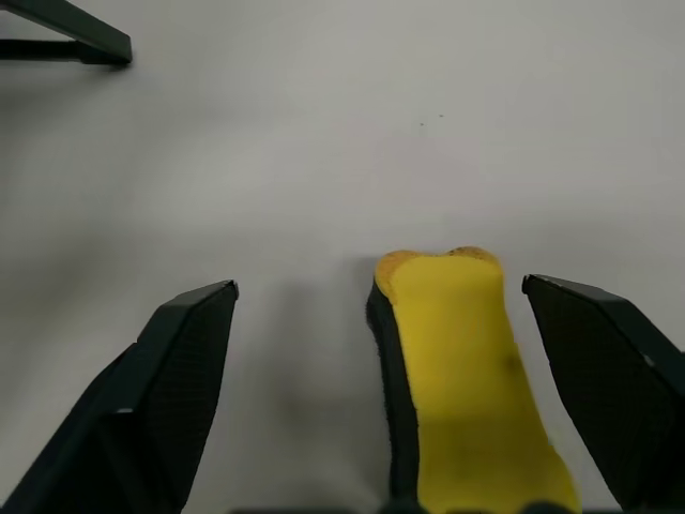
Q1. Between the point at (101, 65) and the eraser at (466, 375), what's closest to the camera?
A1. The eraser at (466, 375)

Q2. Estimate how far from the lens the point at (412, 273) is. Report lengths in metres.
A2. 0.118 m

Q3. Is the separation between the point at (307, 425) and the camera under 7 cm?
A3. No

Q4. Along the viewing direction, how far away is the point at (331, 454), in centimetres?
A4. 11.2 cm

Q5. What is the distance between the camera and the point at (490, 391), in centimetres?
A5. 10.2 cm

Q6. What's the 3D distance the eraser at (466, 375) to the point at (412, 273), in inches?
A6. 1.2 in

